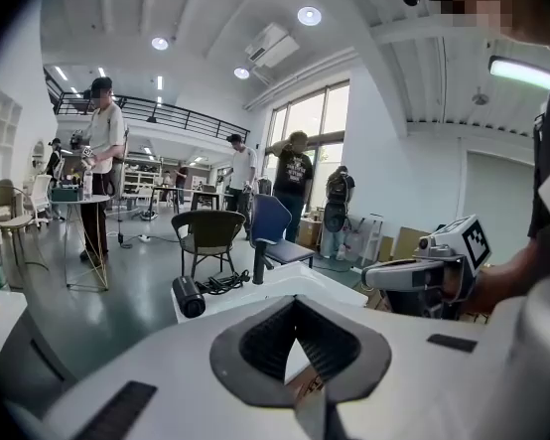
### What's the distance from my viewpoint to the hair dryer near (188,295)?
0.343 meters.

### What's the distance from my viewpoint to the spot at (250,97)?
5.239 meters.

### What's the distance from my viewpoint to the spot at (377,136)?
2.287 meters.

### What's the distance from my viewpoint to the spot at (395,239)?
2.160 meters.

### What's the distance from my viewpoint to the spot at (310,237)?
2.688 meters.

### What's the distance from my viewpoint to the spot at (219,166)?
7.139 meters.

